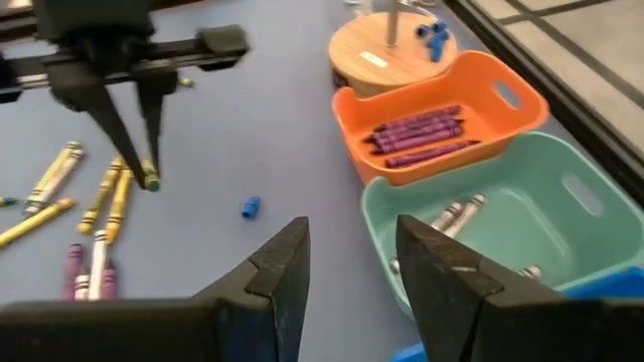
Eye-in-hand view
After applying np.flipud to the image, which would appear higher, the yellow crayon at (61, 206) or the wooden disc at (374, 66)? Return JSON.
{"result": "the yellow crayon"}
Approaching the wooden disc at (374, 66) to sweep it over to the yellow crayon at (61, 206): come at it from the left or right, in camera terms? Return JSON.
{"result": "right"}
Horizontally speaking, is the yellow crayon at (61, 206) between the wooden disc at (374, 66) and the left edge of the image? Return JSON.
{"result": "yes"}
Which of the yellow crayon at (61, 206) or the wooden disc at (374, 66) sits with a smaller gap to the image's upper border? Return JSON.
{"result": "the wooden disc"}
